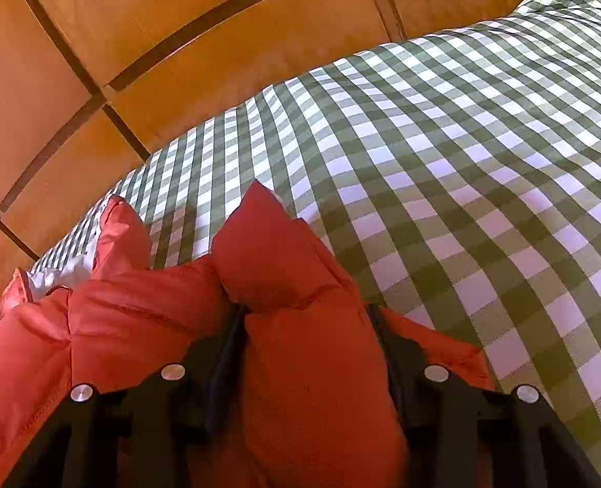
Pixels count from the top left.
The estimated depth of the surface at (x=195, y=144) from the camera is 13.8 in.
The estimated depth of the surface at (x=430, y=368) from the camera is 3.1 in.
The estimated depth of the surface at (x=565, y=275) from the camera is 3.7 in.
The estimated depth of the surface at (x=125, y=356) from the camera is 4.4 in.
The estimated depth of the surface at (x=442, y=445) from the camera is 2.1 in.
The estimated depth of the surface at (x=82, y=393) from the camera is 2.6 in.
